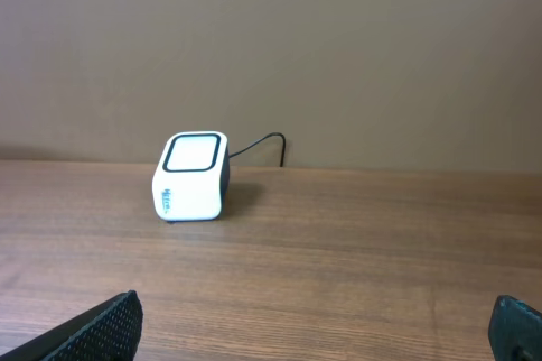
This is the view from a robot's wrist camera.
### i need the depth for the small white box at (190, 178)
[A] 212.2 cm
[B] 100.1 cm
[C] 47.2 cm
C

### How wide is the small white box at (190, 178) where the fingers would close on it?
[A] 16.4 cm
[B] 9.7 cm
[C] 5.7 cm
B

